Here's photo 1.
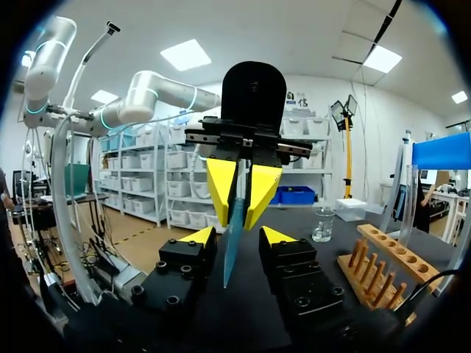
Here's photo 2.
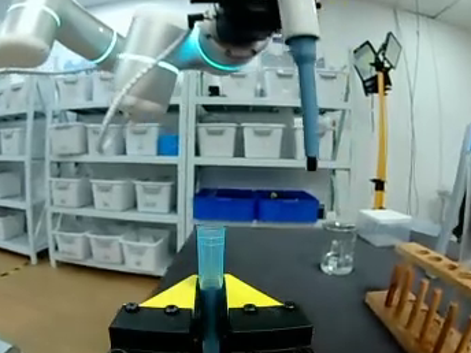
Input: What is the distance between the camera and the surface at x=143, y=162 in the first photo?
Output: Around 2.30 m
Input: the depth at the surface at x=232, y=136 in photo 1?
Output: Around 0.14 m
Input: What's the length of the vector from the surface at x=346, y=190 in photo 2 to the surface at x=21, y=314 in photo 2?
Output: Around 2.60 m
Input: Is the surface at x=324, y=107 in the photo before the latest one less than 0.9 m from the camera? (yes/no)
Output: No
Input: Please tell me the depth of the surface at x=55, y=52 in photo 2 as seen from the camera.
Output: Around 2.44 m
